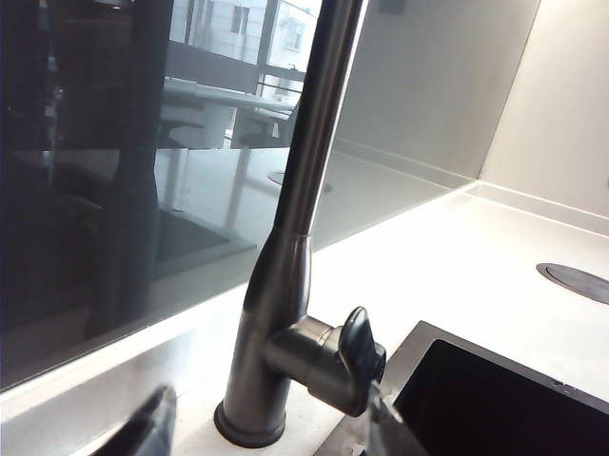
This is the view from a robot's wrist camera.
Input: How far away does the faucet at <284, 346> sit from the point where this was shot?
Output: 25.6 centimetres.
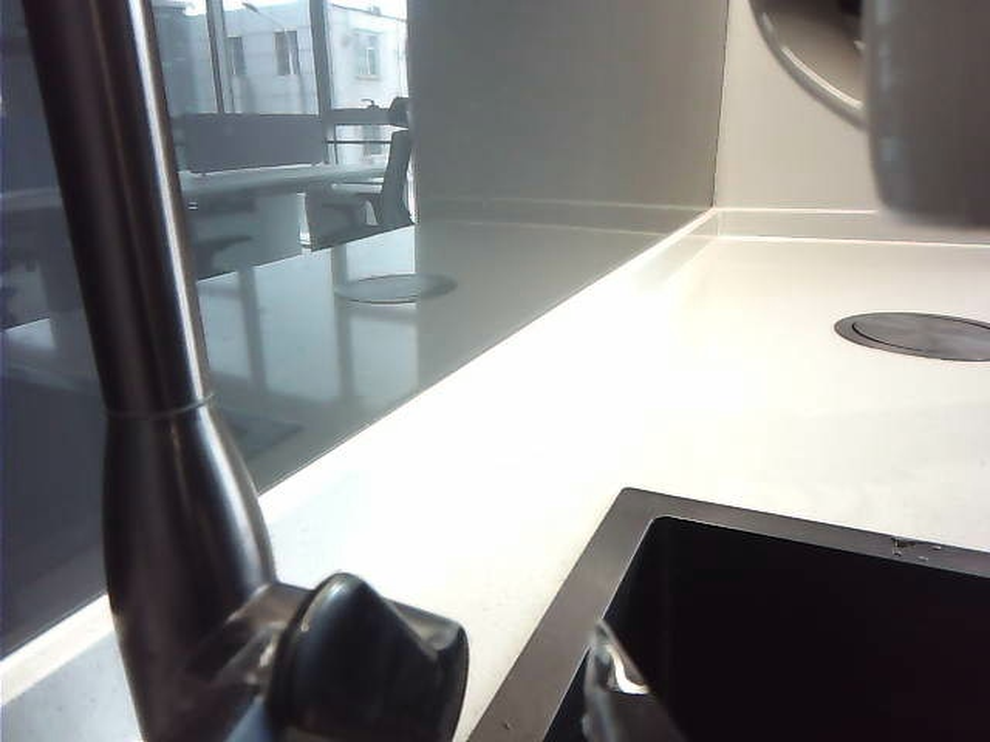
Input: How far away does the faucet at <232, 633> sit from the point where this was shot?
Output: 17.7 centimetres.
